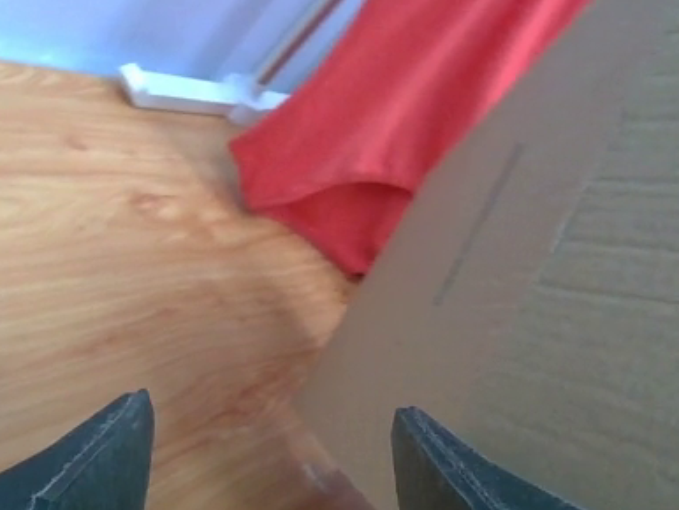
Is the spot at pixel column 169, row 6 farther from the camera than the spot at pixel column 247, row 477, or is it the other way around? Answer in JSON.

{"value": "spot at pixel column 169, row 6"}

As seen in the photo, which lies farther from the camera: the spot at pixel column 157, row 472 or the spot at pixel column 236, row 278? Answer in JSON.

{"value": "spot at pixel column 236, row 278"}

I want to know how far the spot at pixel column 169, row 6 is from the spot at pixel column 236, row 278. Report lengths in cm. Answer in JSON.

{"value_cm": 27.2}

